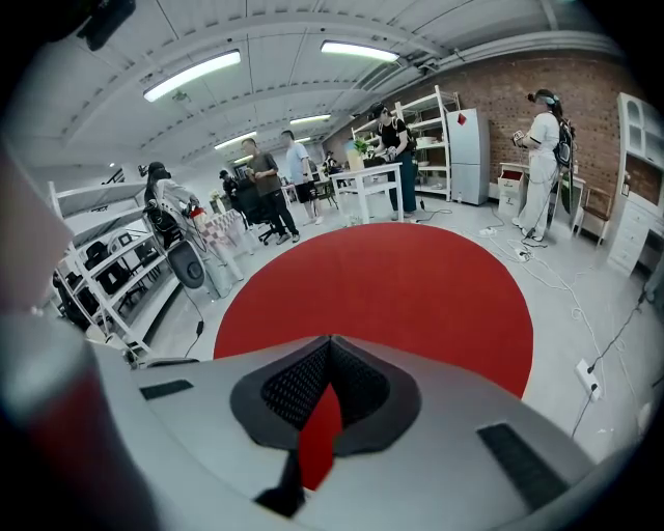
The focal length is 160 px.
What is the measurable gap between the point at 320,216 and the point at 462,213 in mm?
2402

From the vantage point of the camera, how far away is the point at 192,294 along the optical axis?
1.730m

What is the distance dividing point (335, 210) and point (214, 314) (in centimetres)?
286.9

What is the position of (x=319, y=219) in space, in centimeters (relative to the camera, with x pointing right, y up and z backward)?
(-30.9, 83.3, -281.7)

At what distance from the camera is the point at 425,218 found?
1938 millimetres

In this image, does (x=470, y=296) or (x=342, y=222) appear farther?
(x=342, y=222)

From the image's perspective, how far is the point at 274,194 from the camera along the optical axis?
1.969 m

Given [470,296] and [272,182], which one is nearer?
[470,296]

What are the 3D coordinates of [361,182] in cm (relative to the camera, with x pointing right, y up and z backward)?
(24.9, 79.6, -140.0)

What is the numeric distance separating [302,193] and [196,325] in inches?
94.19

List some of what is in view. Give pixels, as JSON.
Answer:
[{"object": "tablecloth", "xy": [385, 290]}]

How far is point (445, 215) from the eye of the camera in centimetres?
190.9

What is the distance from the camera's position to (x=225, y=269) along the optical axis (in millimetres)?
2055

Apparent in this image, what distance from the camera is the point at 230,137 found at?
10.882 ft

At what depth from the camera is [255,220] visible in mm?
2354

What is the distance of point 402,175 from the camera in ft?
5.966

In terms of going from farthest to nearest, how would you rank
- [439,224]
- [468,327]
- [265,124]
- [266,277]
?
1. [265,124]
2. [439,224]
3. [266,277]
4. [468,327]

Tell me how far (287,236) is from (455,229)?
93.24 inches
